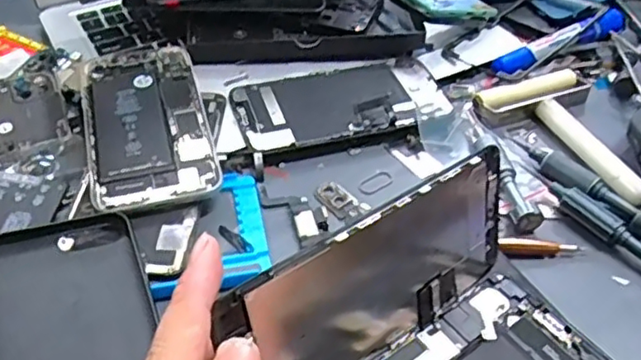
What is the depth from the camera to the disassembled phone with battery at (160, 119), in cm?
41.1
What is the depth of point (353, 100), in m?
0.429
